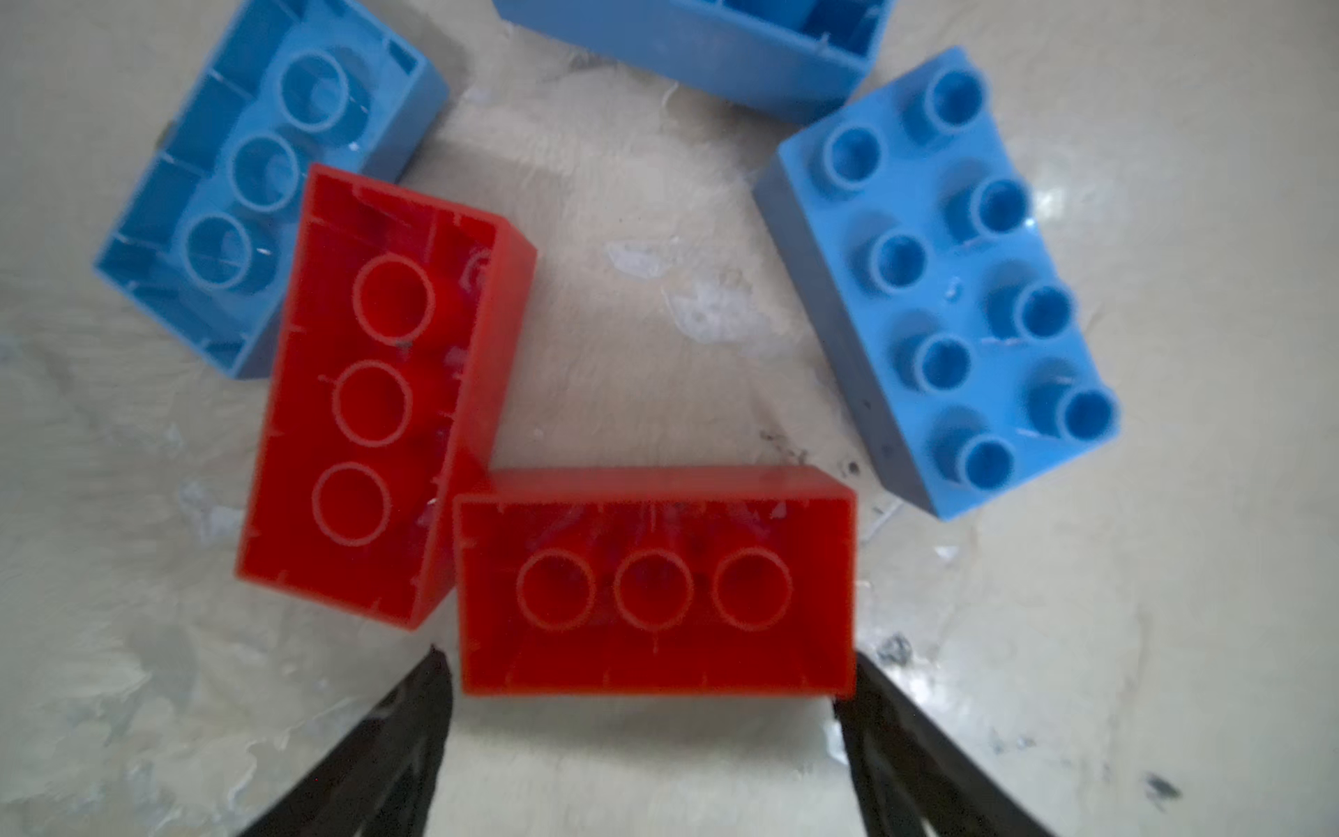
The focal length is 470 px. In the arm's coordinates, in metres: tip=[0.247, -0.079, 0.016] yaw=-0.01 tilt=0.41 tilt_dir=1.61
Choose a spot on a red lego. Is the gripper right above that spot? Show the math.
Red lego: at (644, 579)
Spot straight below the gripper: (640, 656)
Error right in the picture ~ 0.001 m
Error up in the picture ~ 0.022 m
Picture right, in the arm's axes = (cos(yaw), sin(yaw)) = (cos(-0.01), sin(-0.01)) = (1.000, -0.010)
Picture up, in the arm's axes = (-sin(yaw), cos(yaw)) = (0.010, 1.000)
Move = error right * picture right + error up * picture up = 0.001 * (1.000, -0.010) + 0.022 * (0.010, 1.000) = (0.001, 0.022) m
Goal = tip + move = (0.247, -0.079) + (0.001, 0.022) = (0.248, -0.057) m
Distance to move = sqrt(0.001**2 + 0.022**2) = 0.022 m
Lined up (within 0.02 m)? 0.022 >= 0.02, so no
